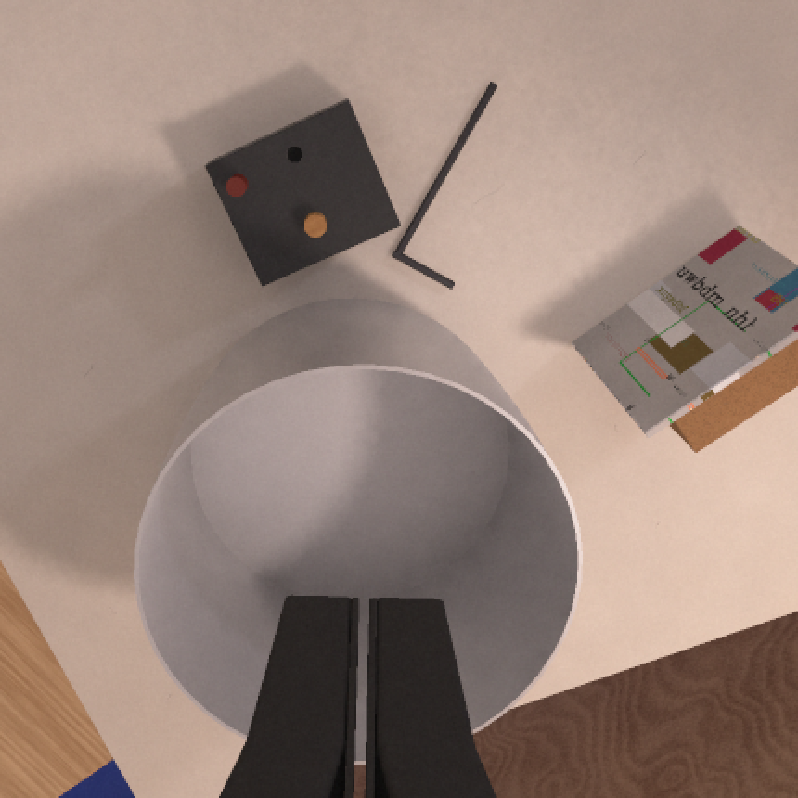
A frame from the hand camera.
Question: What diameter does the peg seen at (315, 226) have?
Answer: 0.9 cm.

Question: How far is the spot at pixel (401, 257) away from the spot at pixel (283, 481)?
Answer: 11.9 cm.

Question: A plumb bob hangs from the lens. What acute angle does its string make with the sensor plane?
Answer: 71°.

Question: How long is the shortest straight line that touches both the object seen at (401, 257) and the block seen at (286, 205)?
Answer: 0.7 cm.

